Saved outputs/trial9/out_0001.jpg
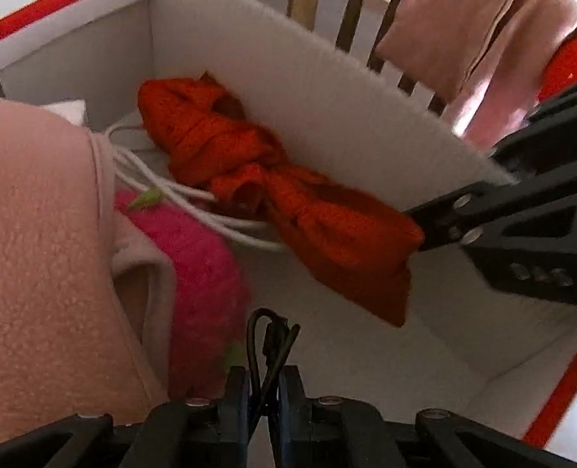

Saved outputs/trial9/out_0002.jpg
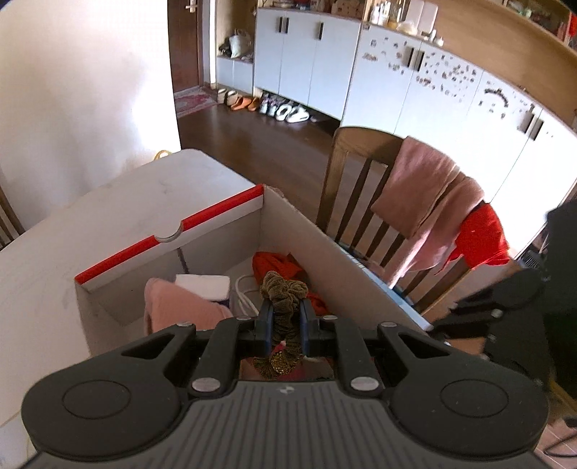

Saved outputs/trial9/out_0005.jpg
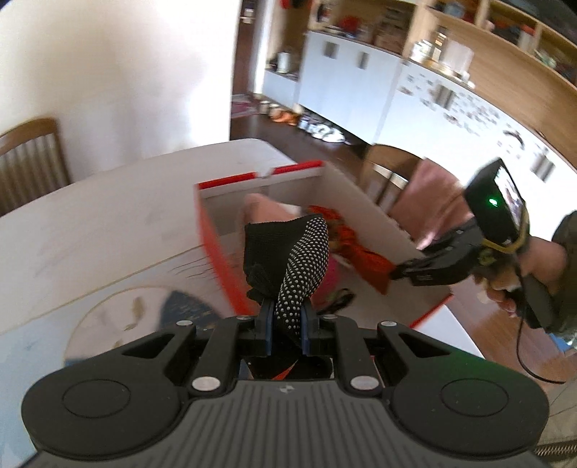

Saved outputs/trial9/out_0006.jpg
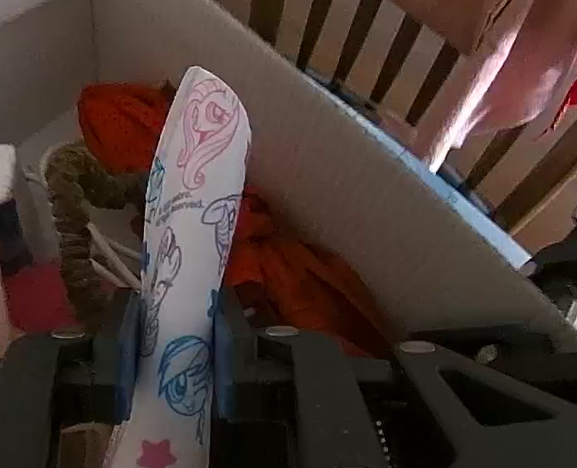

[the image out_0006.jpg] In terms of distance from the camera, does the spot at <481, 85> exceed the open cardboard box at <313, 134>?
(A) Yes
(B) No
(A) Yes
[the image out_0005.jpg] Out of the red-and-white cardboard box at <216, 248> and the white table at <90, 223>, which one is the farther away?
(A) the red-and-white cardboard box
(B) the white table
(B) the white table
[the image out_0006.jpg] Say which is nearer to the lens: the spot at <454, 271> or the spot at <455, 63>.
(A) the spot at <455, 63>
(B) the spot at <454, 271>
(B) the spot at <454, 271>
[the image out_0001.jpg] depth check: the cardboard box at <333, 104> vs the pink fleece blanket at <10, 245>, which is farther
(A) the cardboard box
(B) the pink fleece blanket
(A) the cardboard box
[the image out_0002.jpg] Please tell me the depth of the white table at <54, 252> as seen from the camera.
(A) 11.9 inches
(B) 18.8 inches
(A) 11.9 inches
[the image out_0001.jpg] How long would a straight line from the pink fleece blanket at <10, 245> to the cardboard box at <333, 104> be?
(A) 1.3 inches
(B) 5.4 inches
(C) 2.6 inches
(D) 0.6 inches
(B) 5.4 inches
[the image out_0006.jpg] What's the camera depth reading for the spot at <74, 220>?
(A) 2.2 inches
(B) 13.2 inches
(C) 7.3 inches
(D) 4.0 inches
(C) 7.3 inches
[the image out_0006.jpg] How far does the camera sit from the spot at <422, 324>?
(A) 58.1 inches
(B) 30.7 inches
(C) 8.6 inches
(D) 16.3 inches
(C) 8.6 inches
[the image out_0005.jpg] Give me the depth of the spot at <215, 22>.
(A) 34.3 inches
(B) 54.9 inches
(A) 34.3 inches
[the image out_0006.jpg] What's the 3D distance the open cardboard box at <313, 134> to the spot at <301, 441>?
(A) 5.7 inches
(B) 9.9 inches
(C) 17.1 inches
(A) 5.7 inches
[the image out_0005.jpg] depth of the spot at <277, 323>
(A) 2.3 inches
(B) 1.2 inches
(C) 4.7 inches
(C) 4.7 inches
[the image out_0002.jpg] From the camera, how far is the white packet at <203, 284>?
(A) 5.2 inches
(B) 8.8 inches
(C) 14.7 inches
(B) 8.8 inches
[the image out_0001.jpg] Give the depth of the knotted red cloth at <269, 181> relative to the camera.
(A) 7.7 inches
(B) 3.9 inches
(A) 7.7 inches
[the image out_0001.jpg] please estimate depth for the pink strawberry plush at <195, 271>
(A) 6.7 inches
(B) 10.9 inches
(A) 6.7 inches
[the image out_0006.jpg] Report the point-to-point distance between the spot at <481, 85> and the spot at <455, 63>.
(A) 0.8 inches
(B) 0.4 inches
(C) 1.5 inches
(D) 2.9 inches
(D) 2.9 inches
